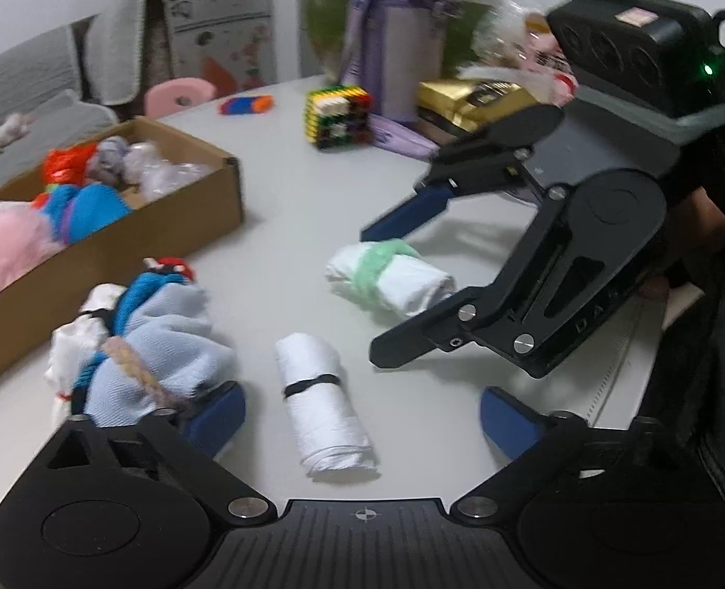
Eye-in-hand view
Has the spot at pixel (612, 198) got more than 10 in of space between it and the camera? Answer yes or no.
No.
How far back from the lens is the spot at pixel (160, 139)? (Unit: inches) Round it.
Around 11 in.
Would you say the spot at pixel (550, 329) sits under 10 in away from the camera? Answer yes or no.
Yes.
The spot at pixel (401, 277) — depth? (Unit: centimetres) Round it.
Around 17 cm.
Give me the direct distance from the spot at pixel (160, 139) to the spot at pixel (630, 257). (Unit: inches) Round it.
Around 14 in.
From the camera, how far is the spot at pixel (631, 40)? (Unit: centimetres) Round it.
Around 10 cm.
